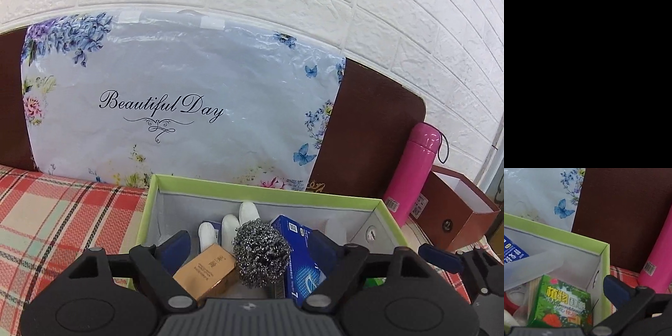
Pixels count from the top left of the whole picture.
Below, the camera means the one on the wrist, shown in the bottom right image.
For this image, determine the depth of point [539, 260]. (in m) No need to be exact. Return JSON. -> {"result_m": 0.23}
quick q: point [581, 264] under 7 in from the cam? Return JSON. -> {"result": false}
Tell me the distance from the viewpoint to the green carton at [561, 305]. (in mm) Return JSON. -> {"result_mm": 178}
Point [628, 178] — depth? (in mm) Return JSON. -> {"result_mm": 314}
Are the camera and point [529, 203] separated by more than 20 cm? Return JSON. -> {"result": true}
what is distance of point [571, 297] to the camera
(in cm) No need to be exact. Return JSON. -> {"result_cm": 19}
